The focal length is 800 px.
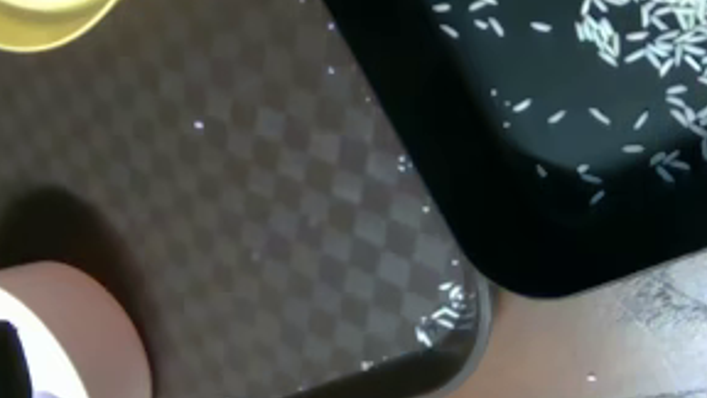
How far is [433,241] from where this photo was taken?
28.9 cm

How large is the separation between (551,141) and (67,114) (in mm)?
223

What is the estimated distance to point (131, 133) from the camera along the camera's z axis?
346 mm

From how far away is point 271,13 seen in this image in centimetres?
29.0

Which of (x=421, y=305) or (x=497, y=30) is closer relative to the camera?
(x=497, y=30)

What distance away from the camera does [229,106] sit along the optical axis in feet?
1.031

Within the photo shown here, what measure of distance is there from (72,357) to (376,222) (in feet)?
0.479

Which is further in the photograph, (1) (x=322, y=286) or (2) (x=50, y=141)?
(2) (x=50, y=141)

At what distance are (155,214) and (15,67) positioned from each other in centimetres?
9.9

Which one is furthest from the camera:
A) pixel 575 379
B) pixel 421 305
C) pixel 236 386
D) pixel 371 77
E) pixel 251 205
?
pixel 236 386

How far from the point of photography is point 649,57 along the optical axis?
22.9 centimetres

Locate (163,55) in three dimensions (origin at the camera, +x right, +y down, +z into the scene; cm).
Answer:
(-7.7, -5.9, 32.2)

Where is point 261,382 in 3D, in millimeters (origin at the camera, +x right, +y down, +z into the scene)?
(-40, 78, 358)

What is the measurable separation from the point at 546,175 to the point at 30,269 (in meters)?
0.250

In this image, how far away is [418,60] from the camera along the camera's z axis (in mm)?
257

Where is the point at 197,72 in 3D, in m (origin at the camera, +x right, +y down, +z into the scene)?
(-0.062, -0.051, 0.316)

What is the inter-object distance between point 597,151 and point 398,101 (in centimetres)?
6.4

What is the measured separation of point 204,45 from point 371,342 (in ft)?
0.437

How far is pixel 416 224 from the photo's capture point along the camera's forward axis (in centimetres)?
29.0

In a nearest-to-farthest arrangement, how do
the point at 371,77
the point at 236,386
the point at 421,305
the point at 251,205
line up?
the point at 371,77
the point at 421,305
the point at 251,205
the point at 236,386

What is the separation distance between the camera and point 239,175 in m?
0.323

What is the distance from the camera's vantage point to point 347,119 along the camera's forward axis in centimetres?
28.9

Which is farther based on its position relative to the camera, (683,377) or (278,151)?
(278,151)
